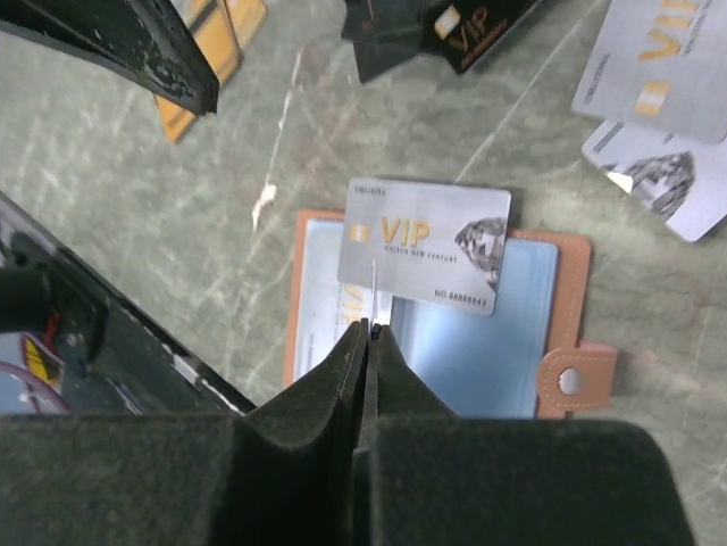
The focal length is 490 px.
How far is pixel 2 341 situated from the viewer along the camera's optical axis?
0.567 m

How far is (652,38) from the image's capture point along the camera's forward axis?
0.171 meters

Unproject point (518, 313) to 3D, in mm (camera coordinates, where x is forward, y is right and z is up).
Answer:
(205, 65, -17)

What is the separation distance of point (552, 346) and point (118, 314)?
0.356 metres

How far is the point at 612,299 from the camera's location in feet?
0.618

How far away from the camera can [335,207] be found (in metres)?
0.275

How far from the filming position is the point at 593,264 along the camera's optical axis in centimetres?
19.3

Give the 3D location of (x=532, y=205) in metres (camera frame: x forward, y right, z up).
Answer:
(0.208, 0.072, 0.029)

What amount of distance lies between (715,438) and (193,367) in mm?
312

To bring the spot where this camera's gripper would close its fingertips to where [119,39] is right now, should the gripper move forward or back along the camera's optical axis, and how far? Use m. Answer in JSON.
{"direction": "back", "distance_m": 0.022}

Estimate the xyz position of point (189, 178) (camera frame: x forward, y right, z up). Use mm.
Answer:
(359, -124, 68)

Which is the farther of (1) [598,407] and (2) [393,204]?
(2) [393,204]

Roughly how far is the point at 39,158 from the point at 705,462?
60.4cm

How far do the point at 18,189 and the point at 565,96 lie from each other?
57.9 cm

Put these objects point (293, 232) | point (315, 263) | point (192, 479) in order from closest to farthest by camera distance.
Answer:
point (192, 479)
point (315, 263)
point (293, 232)

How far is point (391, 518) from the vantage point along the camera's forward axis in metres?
0.029

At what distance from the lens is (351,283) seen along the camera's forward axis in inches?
9.99

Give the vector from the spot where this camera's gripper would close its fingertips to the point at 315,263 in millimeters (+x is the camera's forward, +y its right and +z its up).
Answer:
(120, -28, 23)

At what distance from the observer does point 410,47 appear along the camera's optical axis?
0.241 metres

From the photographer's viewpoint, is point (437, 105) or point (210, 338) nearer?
point (437, 105)

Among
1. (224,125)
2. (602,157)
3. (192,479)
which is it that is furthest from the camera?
(224,125)

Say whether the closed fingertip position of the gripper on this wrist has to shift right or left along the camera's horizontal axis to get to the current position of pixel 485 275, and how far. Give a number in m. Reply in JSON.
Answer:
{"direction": "right", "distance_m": 0.050}

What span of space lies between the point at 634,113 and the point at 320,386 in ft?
0.513

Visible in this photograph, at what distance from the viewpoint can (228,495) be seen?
0.034m

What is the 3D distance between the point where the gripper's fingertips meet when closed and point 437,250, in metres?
0.086

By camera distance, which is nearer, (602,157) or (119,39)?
(119,39)

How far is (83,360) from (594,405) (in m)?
0.417
